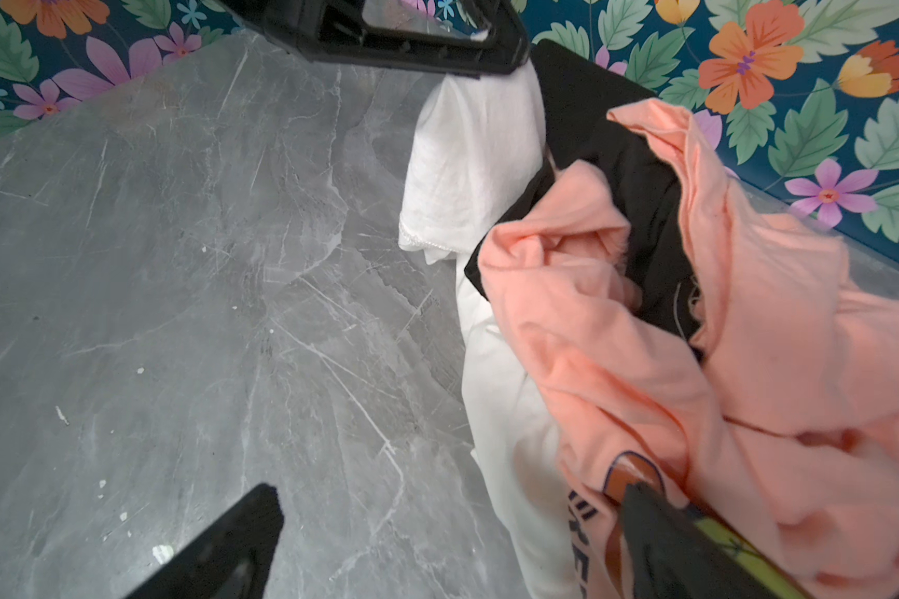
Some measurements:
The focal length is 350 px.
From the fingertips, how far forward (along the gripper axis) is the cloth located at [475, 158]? 11.6 centimeters
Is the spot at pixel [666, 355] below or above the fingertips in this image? above
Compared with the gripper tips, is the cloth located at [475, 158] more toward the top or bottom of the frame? top
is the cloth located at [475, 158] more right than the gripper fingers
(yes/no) yes
